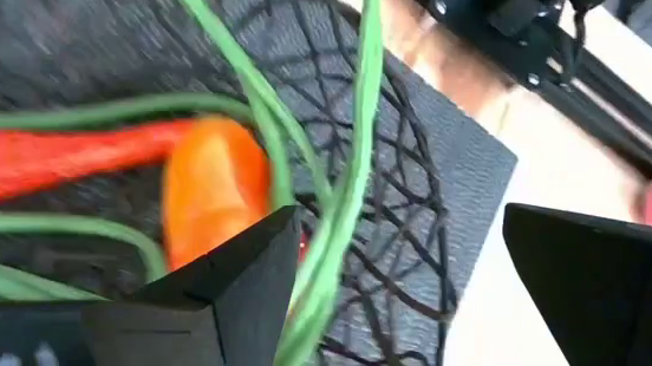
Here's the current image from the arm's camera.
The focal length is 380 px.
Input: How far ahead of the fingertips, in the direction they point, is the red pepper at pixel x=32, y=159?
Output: 0.075 m
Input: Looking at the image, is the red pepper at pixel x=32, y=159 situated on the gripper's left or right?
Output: Left
